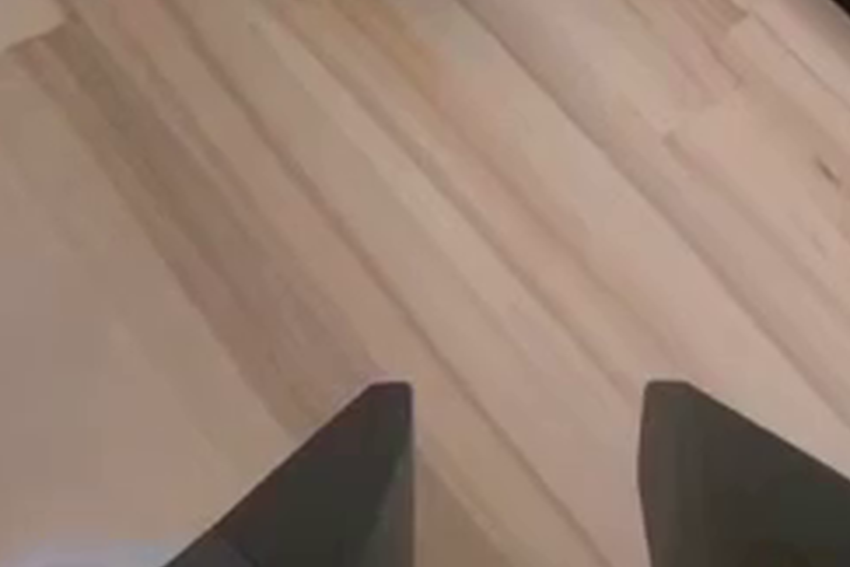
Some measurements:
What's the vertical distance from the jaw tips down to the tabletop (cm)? 21.3 centimeters
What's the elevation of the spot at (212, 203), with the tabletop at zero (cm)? 0.0 centimeters
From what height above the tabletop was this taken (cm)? 31.4 centimeters
